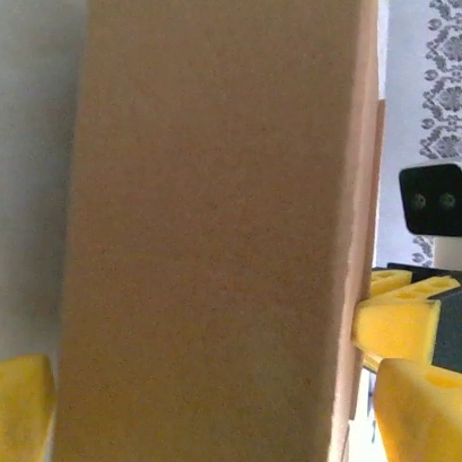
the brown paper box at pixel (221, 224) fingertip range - 4.1 cm
